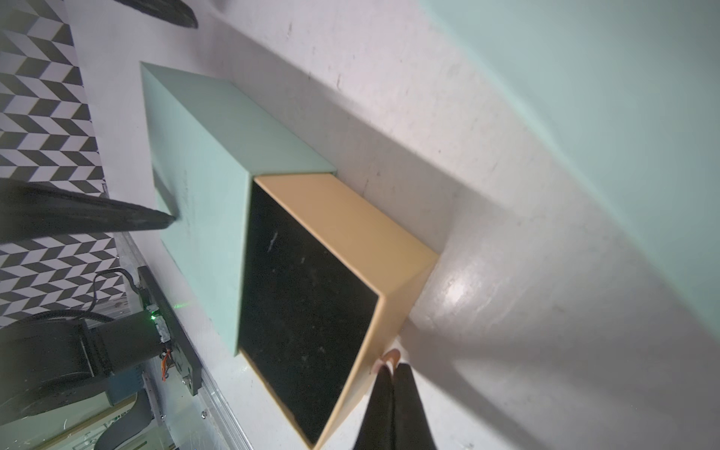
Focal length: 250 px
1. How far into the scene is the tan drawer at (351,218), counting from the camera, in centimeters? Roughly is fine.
8 centimeters
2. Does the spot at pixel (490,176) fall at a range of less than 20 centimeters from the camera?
Yes
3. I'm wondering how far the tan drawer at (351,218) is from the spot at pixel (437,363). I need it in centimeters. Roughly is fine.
6 centimeters
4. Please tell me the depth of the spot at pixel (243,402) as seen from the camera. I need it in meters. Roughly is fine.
0.23 meters
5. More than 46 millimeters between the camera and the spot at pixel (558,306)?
Yes
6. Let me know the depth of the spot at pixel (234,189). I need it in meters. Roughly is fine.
0.09 meters
